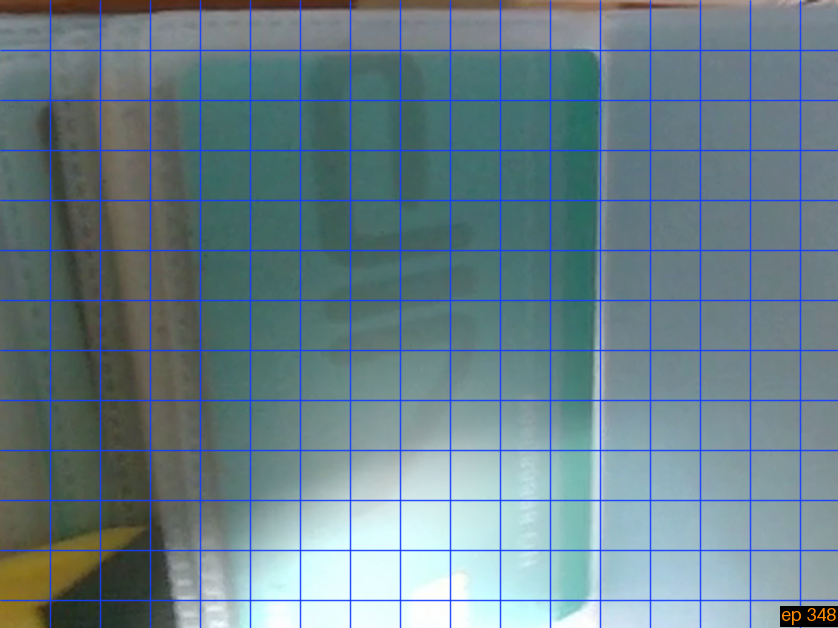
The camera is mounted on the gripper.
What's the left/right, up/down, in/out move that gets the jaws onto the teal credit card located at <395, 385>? The fingertips need to go 17mm left, 15mm up and 13mm forward.
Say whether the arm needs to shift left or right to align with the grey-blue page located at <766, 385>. That's right.
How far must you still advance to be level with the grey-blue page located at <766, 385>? Around 7mm to go.
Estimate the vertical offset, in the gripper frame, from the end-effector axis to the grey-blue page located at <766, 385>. Shift 19mm up to line up.
